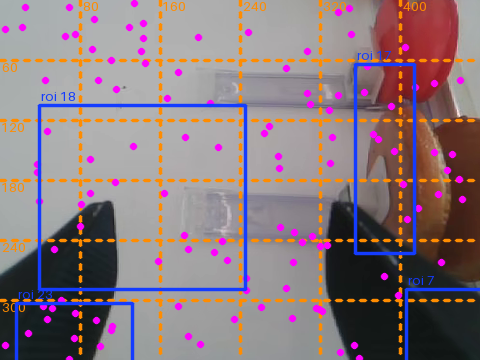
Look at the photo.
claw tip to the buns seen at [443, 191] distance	160 millimetres
